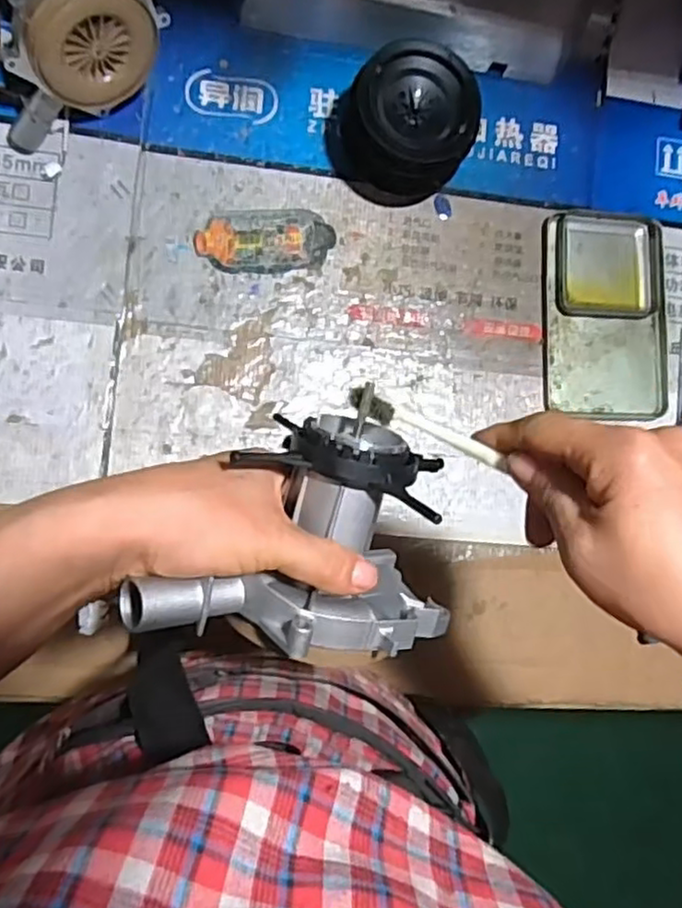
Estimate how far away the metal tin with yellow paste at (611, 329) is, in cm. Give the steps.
Edge pixels: (601, 214), (605, 421)
Real size: about 19.2 cm
Apparent size = sqrt((605 - 601)^2 + (421 - 214)^2) = 207 px
Focal length: about 680 px
Depth = focal length * real size / apparent size = 680 * 19.2 / 207 = 63.1 cm
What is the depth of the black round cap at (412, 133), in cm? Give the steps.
Edge pixels: (458, 56), (353, 190)
Real size: about 14.6 cm
Apparent size = sqrt((458 - 353)^2 + (190 - 56)^2) = 170 px
Depth = focal length * real size / apparent size = 680 * 14.6 / 170 = 58.4 cm
